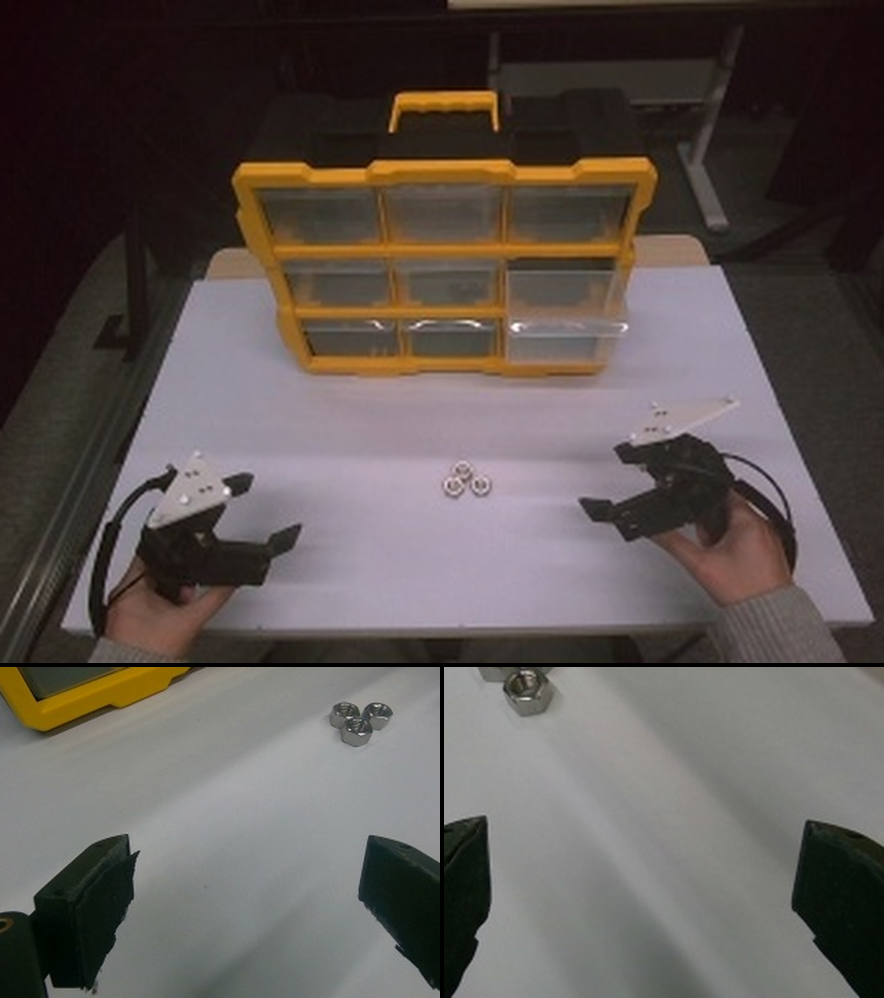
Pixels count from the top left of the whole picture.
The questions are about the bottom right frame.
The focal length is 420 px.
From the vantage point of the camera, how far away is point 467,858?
80mm

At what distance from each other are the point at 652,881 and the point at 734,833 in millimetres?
40

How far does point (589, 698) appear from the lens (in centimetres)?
20.6

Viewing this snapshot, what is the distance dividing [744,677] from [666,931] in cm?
13.1

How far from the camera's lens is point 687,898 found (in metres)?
0.169

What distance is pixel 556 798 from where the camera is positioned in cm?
18.4

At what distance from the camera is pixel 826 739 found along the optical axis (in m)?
0.202

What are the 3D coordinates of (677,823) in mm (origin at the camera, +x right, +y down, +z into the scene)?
(5, -4, 181)

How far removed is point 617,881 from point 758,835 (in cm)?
6.1

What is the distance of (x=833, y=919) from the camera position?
9.2 cm

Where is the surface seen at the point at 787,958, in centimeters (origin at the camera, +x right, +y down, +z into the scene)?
(4.4, 4.6, 16.3)

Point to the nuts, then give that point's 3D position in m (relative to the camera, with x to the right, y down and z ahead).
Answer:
(512, 668), at (-0.080, -0.087, 0.208)

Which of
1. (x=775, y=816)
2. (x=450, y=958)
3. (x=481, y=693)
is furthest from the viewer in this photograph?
(x=481, y=693)

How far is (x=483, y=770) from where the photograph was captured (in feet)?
0.619

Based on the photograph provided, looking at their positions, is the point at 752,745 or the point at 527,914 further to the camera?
the point at 752,745

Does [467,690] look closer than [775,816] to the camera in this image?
No

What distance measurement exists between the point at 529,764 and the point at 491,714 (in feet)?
0.128

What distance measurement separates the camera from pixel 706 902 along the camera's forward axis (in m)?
0.169
